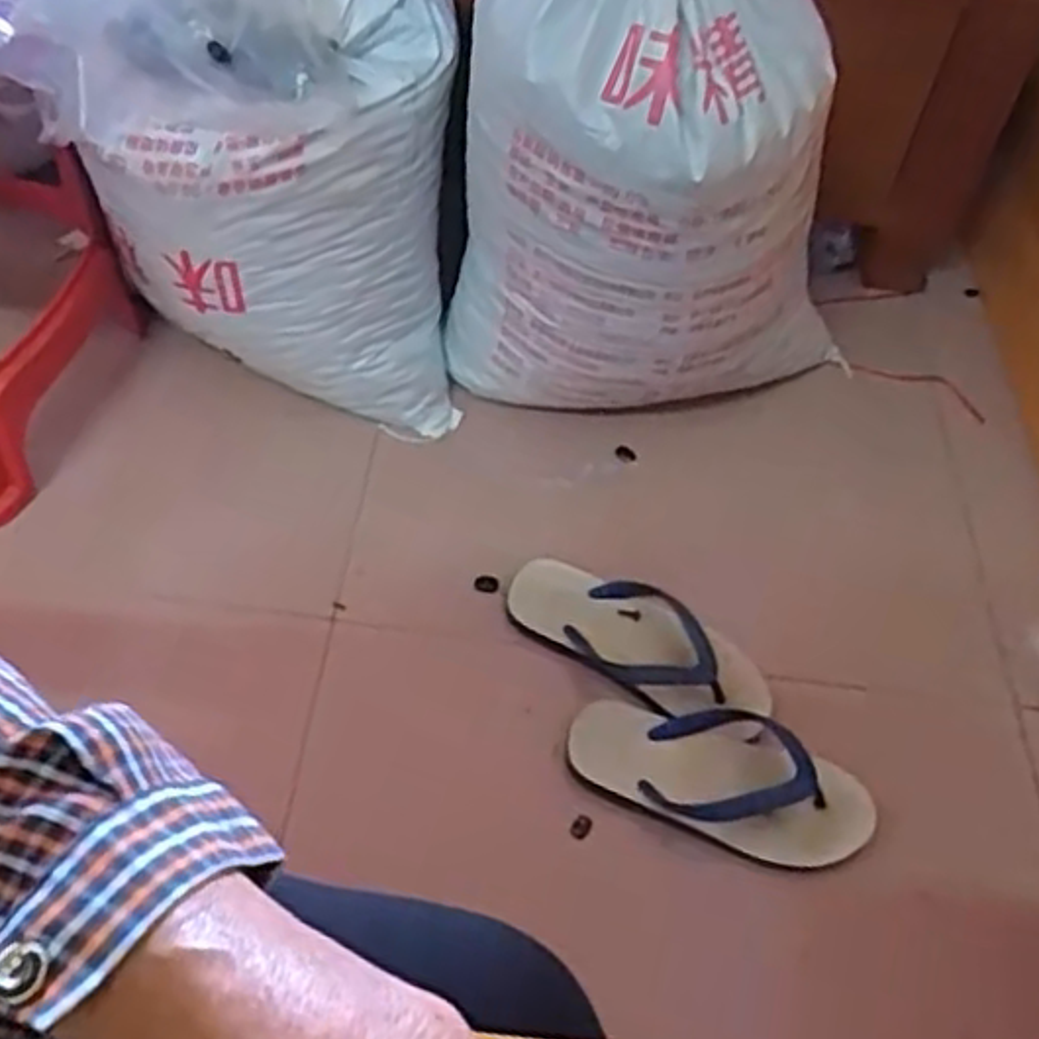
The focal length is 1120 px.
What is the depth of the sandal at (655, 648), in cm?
96.5
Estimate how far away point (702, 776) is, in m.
0.862
